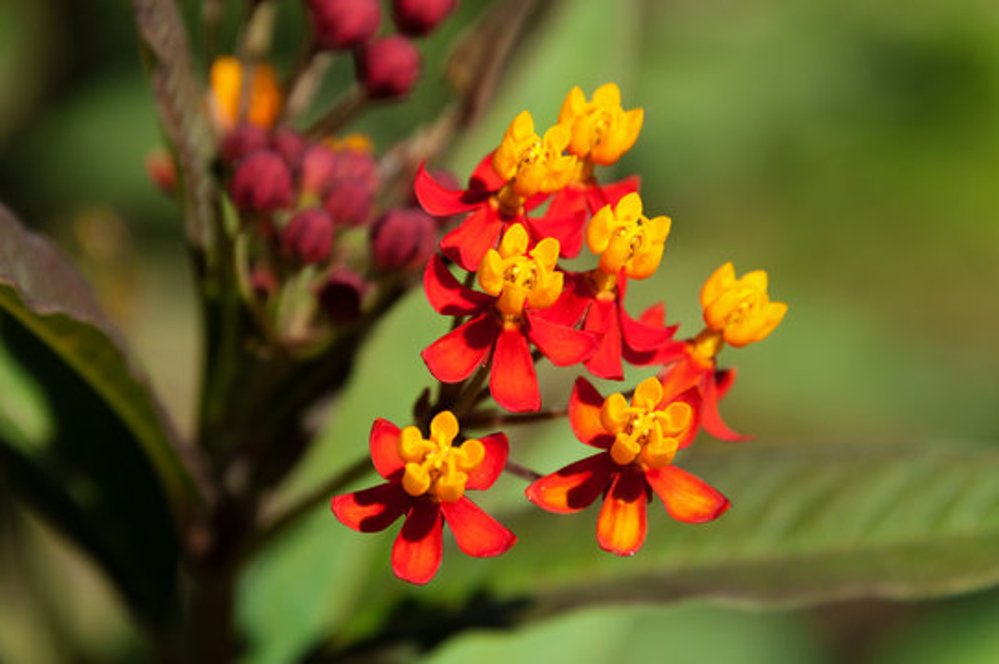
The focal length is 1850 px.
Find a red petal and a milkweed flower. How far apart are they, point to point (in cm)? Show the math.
Red petal: pixel (572, 486), depth ≈ 13.2 cm
Milkweed flower: pixel (631, 463), depth ≈ 13.5 cm
Gap across the image ≈ 0.5 cm
Depth gap = 13.5 − 13.2 = 0.3 cm
Total distance = √(gap across the image² + depth gap²) = √(0.5² + 0.3²) = 0.6 cm
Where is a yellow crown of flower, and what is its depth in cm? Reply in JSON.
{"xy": [522, 273], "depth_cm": 13.2}
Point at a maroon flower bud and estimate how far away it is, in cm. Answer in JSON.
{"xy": [387, 67], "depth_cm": 16.7}
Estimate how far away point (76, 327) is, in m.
0.14
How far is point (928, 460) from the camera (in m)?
0.17
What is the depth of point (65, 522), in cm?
16.8
